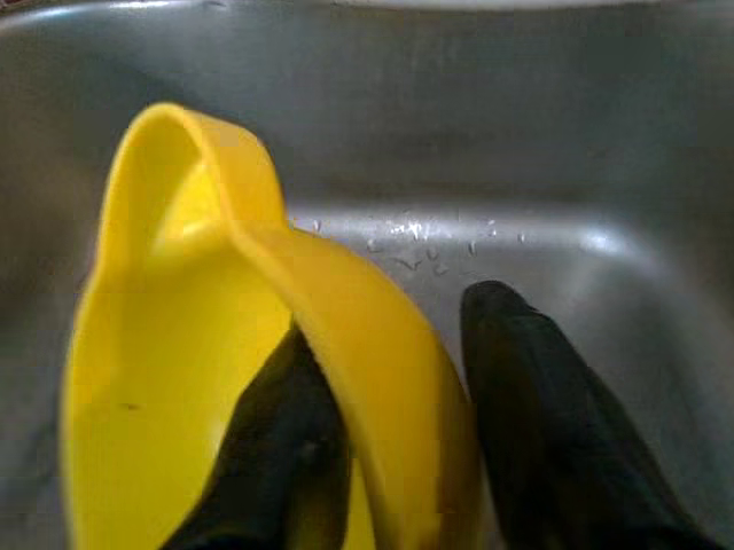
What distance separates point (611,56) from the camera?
Depth: 20.7 centimeters.

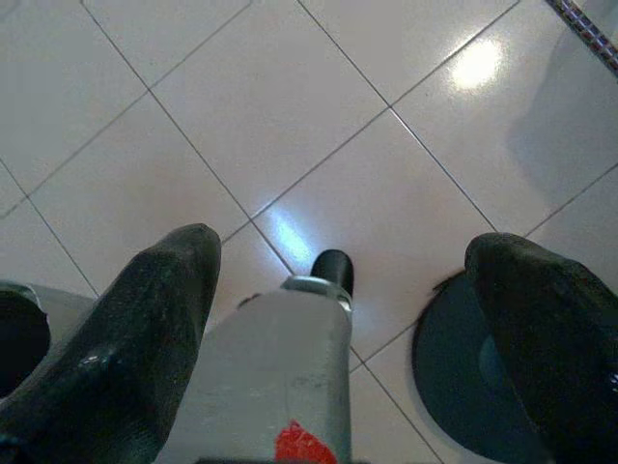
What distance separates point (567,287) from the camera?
Depth: 6.7 centimeters.

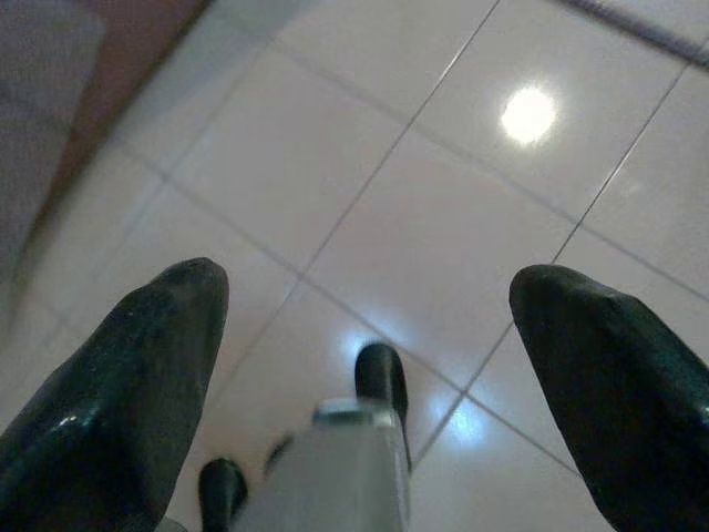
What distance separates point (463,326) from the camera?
Depth: 63.5 centimeters.

